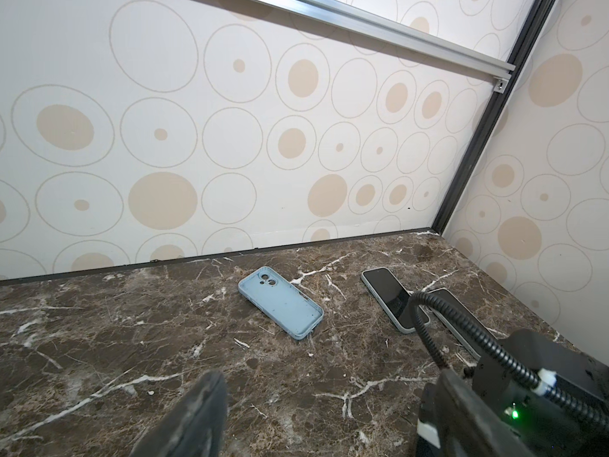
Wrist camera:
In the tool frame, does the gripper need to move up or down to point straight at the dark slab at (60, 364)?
Move down.

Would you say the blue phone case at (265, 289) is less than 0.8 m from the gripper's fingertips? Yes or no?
Yes

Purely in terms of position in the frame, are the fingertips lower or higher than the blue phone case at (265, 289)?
In the frame, the fingertips appear lower than the blue phone case at (265, 289).

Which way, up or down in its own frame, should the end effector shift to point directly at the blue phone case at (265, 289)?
It's down.

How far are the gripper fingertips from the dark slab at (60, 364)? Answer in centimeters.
That's about 42.4 cm.

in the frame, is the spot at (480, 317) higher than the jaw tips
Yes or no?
Yes.

